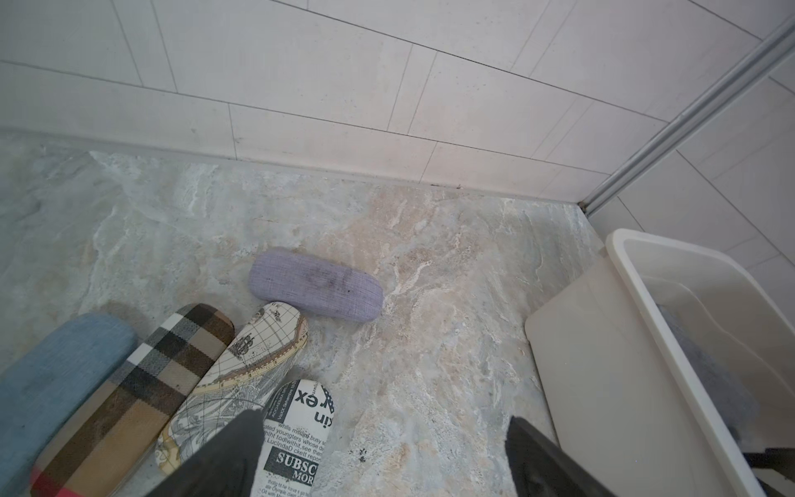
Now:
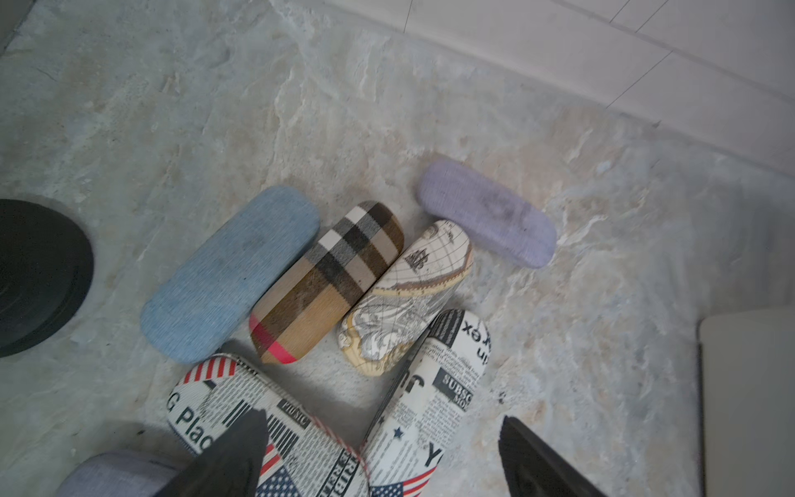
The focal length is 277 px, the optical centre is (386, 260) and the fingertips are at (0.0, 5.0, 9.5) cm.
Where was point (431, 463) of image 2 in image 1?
out of view
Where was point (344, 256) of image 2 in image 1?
[156, 366]
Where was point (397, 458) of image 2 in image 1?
out of view
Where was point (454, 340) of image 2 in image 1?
[287, 413]
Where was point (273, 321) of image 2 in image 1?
[60, 465]
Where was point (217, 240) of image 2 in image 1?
out of view
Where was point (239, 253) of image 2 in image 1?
[16, 400]
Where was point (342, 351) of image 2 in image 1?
[160, 469]
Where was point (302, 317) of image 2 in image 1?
[100, 447]
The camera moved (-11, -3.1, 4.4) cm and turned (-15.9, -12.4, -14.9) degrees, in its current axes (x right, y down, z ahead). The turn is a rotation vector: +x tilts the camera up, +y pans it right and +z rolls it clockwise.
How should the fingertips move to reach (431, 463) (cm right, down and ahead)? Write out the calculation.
Match in image 1: out of view, so can't triangulate
Depth ≈ 21.5 cm
Right of the camera ≈ 3.5 cm
Down from the camera ≈ 14.7 cm
From the fingertips = (right, down, depth) - fingertips = (3.5, 14.7, 21.5) - (0.0, 5.0, 9.5) = (3.5, 9.7, 12.0) cm
Between the fingers? no
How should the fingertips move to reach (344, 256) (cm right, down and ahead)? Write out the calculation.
Match in image 1: (156, 366)
Lens distortion: small
With the camera's turn undone = (156, 366) rotated by (15.9, 12.4, 14.9) degrees = (242, 232)
Disparity in x = 242 - 344 = -102 px
Pixels from centre = 242 - 386 = -144 px
Depth = (focal length · move right - pixels from centre · move ahead) / disparity = (277 · (-11) - (-144) · 4.4) / (-102) = (-3047 - (-633.6)) / (-102) = -2413.4 / (-102) = 23.7 cm
Right of the camera = (x - centre x) · depth / focal length = (344 - 386) · 23.7 / 277 = -3.6 cm
Down from the camera = (y - centre y) · depth / focal length = (256 - 260) · 23.7 / 277 = -0.3 cm
From the fingertips = (right, down, depth) - fingertips = (-3.6, -0.3, 23.7) - (0.0, 5.0, 9.5) = (-3.6, -5.3, 14.2) cm
Between the fingers? no
